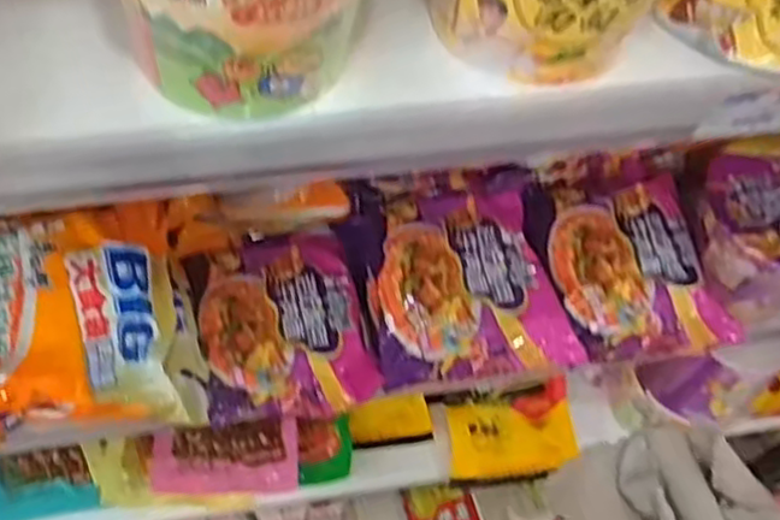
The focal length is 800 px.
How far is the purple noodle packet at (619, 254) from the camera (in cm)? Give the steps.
Edge pixels: (586, 178), (664, 356)
True size ≈ 15.7 cm
Size in the image = √((664 − 586)² + (356 − 178)²) = 194 px
Depth = focal length × true size ÷ size in the image = 800 × 15.7 ÷ 194 = 64.7 cm
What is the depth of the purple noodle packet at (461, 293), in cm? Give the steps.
Edge pixels: (426, 176), (487, 379)
True size ≈ 17.0 cm
Size in the image = √((487 − 426)² + (379 − 176)²) = 212 px
Depth = focal length × true size ÷ size in the image = 800 × 17.0 ÷ 212 = 64.2 cm
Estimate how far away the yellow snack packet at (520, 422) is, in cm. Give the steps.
Edge pixels: (448, 444), (573, 421)
True size ≈ 14.8 cm
Size in the image = √((573 − 448)² + (444 − 421)²) = 127 px
Depth = focal length × true size ÷ size in the image = 800 × 14.8 ÷ 127 = 93.2 cm
